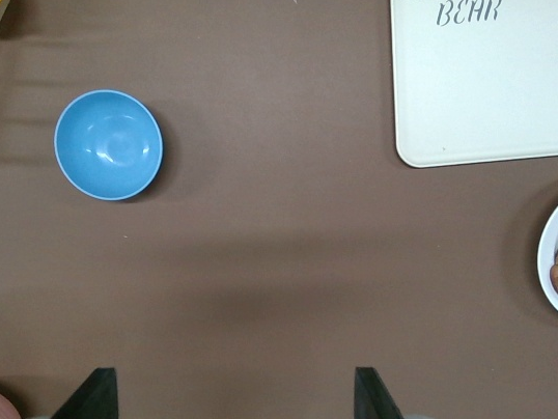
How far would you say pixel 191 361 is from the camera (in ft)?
1.886

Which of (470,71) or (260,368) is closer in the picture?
(470,71)

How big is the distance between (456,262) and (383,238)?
11.1 cm

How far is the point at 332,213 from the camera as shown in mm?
556

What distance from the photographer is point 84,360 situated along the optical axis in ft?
1.869

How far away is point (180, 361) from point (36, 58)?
460 mm

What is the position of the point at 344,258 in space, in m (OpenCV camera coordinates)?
(0.091, 0.069, 0.564)

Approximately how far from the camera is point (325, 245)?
56.1 cm

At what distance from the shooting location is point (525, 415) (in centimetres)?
59.9

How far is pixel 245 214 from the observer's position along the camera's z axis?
0.552 m

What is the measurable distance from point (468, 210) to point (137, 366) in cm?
52.2

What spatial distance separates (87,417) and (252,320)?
460mm

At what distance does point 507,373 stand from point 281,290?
14.05 inches

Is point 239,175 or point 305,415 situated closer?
point 239,175

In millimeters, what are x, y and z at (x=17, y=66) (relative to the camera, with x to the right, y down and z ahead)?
(-347, -189, 521)

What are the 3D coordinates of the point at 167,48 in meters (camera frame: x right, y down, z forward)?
(-0.146, -0.210, 0.524)

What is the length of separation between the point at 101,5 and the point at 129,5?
0.119ft

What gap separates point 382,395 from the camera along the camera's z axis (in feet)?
0.407

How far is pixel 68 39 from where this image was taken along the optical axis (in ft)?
1.702

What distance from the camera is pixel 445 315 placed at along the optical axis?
1.895ft
